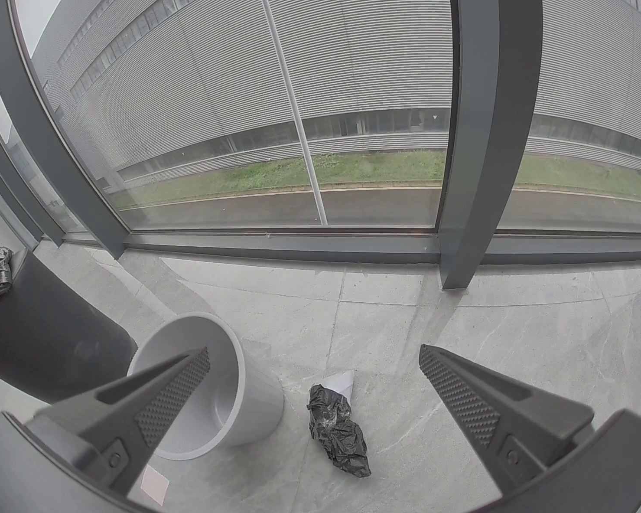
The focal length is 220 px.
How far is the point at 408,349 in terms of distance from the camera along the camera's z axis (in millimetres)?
467

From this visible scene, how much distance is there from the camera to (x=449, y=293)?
0.524 m

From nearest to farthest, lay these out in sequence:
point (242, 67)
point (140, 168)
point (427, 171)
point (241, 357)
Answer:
point (241, 357)
point (242, 67)
point (427, 171)
point (140, 168)

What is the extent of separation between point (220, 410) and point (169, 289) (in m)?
0.481

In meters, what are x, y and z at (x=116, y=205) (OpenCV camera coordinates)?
(-0.969, -0.226, 0.810)

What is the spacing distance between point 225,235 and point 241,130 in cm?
40.1

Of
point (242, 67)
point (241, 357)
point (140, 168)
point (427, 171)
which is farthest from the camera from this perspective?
point (140, 168)

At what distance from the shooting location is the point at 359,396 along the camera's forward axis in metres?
0.428

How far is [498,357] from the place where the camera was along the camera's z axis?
400 millimetres

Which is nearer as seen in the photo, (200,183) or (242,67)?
(242,67)

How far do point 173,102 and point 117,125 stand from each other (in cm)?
28.4

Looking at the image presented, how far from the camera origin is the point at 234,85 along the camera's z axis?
1.277 ft

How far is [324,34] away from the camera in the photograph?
0.969ft

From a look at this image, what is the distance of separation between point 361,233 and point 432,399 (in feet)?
1.482

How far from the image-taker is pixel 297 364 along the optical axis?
1.627 ft

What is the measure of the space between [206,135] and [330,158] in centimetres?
33.5

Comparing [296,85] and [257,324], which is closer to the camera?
[296,85]

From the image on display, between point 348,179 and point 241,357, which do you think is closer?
point 241,357

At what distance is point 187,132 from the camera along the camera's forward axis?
494mm

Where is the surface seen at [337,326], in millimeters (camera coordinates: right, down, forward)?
(43, 170, 538)

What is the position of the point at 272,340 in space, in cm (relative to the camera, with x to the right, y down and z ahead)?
(-11.7, 21.2, 54.2)

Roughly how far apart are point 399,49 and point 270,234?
60.5 centimetres

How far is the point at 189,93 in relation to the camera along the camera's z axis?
1.336 feet
